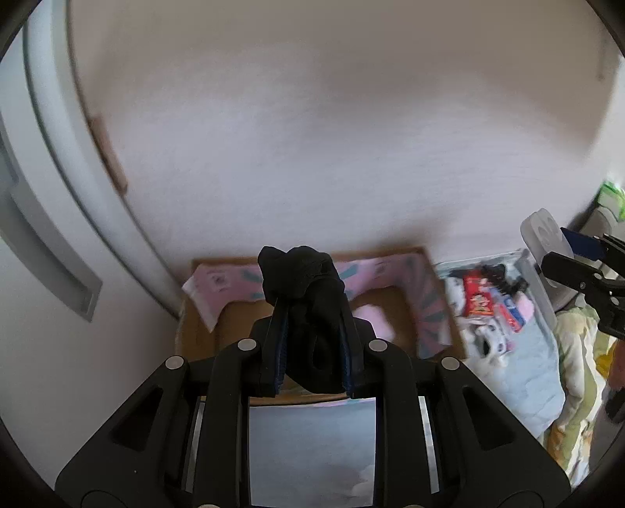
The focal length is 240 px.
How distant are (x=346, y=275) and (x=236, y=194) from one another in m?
0.18

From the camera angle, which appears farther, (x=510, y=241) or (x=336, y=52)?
(x=510, y=241)

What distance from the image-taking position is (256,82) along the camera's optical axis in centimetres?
14.9

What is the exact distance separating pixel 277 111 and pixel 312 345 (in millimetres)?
178

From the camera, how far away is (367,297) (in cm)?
37.7

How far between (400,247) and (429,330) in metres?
0.13

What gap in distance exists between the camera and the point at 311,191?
24.5 centimetres

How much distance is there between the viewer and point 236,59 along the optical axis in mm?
130

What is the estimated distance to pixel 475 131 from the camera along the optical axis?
18.7 centimetres

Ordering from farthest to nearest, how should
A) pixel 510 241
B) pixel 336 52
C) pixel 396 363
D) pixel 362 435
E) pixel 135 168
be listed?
pixel 510 241 > pixel 362 435 > pixel 135 168 > pixel 336 52 > pixel 396 363

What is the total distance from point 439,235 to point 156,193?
0.38 metres

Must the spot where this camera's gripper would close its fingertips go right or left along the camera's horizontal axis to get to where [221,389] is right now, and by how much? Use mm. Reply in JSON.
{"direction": "left", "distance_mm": 26}

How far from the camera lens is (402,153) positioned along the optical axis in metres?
0.21

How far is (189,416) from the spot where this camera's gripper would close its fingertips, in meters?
0.08

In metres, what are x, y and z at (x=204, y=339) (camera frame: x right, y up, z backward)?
(-0.149, -0.113, -0.295)

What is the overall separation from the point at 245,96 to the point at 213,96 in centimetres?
2.7

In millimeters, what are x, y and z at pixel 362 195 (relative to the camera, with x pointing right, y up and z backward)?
(56, 68, -256)

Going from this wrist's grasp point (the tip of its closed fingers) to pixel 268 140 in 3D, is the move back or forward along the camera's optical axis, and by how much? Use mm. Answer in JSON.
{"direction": "forward", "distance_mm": 63}

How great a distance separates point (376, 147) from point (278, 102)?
0.10 m

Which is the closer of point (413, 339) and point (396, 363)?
point (396, 363)

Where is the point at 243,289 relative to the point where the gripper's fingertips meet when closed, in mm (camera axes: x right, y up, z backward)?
(-101, -13, -217)

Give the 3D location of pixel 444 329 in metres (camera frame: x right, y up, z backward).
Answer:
(0.170, -0.091, -0.265)

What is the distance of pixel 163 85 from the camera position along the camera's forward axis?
0.431 feet

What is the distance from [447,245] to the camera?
34.7cm

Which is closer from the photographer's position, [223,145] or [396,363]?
[396,363]

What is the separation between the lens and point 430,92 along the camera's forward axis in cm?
15.8

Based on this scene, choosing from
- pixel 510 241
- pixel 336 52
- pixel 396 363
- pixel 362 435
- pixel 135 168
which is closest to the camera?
pixel 396 363
